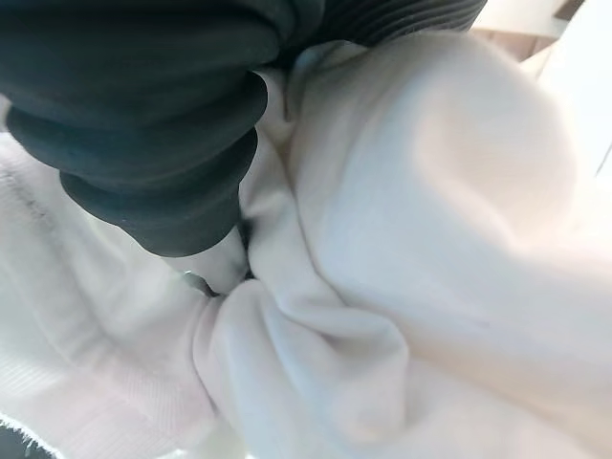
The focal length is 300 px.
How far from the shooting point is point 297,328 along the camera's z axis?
2.96 inches

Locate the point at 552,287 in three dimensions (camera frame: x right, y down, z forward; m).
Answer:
(0.069, 0.012, 0.082)

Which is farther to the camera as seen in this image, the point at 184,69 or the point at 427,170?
the point at 427,170

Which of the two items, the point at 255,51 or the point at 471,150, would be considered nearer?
the point at 255,51

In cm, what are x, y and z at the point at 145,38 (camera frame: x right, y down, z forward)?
(-2.0, -2.7, 4.1)

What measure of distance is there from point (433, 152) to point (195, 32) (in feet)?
0.177

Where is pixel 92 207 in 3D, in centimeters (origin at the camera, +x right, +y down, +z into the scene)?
(-4.3, -0.8, 6.5)

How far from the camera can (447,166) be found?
72 millimetres

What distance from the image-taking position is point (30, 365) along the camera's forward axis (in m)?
0.078

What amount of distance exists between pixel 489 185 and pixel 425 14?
0.049m

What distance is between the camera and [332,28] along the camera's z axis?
8.2 cm

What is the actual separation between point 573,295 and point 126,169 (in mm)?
114

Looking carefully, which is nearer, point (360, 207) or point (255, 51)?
point (255, 51)

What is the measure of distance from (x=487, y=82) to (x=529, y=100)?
1.9 centimetres

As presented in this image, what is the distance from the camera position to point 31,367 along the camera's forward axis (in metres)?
0.078

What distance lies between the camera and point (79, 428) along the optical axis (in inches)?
3.09

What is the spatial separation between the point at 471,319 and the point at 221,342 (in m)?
0.064

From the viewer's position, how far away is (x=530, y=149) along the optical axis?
83mm

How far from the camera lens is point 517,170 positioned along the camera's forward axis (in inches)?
3.27

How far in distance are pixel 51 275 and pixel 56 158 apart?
0.109 ft

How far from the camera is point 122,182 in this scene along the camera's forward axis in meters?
0.063
